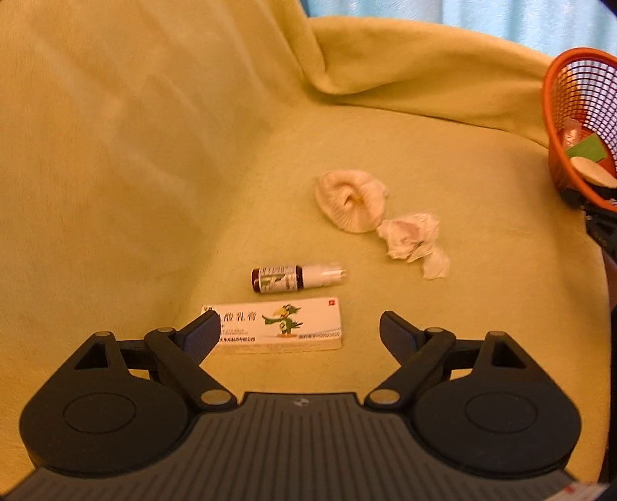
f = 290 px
**Give the depth of the yellow blanket at column 154, row 154 relative to the camera. I need it in millimetres. Just the number.**
211

**Can you tell how far the crumpled tissue at column 415, row 241 is from the camera? I need it in millimetres. Just the number.**
259

**Of the surface at column 368, row 265 and the white medicine box at column 278, row 326, which lies nearer to the camera?**
white medicine box at column 278, row 326

**Distance, the crumpled tissue at column 415, row 241 to the surface at column 146, row 72? I need it in millimetres. Just the number.**
292

**What's the distance to the small brown dropper bottle at column 295, row 278 from the camera position? I need it in millimetres. Just the number.**
262

**The yellow blanket at column 154, row 154 and the cream sock at column 351, row 200: distance? I need it in millimetres. Just the number.**
194

